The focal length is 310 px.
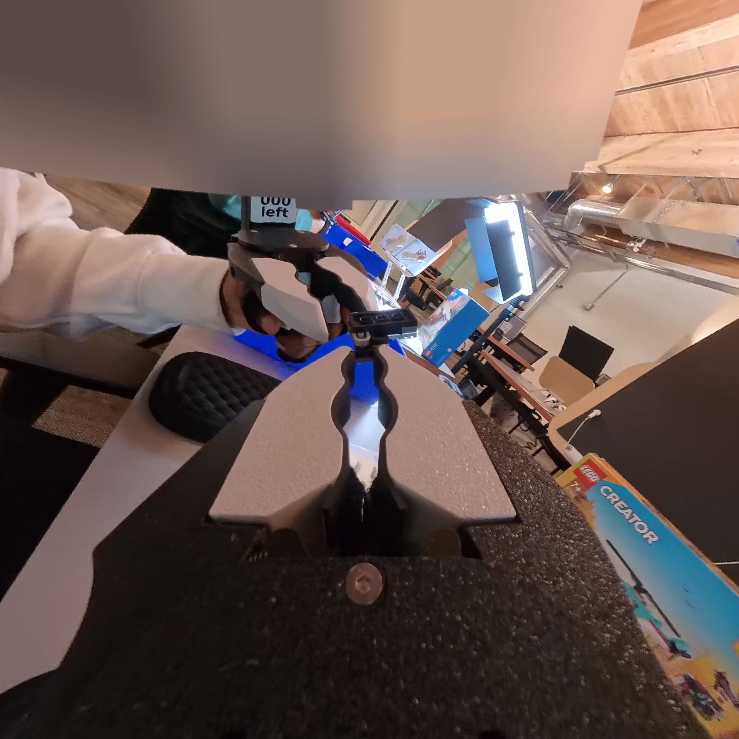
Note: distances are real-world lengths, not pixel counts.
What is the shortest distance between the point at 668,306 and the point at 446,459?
5.92 meters

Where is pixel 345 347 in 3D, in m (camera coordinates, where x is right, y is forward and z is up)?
(-0.010, 0.125, 0.009)

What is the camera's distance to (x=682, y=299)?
4.16 meters

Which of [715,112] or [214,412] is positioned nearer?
[214,412]

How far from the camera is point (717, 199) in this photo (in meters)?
3.42

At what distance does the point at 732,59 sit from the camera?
2354mm

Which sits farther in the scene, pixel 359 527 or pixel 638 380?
pixel 638 380

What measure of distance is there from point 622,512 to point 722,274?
542.4cm

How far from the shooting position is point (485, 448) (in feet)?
0.26

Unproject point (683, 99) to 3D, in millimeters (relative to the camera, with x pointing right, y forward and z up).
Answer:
(2875, 2836, 2474)

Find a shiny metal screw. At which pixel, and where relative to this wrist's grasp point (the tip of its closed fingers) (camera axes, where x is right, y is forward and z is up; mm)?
(363, 583), offset (1, -92, -45)

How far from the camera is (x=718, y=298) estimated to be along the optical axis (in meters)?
3.88

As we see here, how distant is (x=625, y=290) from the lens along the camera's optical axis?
4.79 m

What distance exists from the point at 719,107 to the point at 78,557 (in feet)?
15.58

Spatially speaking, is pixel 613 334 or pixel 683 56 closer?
pixel 683 56

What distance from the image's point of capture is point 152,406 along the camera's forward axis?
0.28 meters

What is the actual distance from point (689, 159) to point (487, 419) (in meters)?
4.57

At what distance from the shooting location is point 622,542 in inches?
15.12
